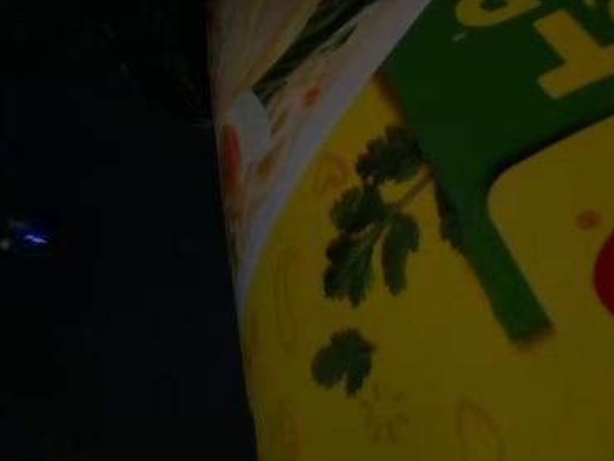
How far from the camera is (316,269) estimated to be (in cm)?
6.1

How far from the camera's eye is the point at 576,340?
0.169 feet

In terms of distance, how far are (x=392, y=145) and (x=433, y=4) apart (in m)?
0.015

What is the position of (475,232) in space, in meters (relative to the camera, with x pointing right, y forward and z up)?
(0.014, 0.056, 0.000)

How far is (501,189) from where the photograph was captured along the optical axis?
0.182ft

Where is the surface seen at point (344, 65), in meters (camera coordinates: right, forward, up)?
(0.004, 0.062, 0.016)

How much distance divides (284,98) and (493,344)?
3.1 centimetres

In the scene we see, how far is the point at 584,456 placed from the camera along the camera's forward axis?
49 millimetres

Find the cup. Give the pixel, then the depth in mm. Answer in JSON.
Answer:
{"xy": [548, 281], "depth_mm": 54}

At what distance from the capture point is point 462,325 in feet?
0.183

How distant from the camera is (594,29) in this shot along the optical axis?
56mm

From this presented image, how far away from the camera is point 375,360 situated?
0.059 m

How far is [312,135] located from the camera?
0.204 feet
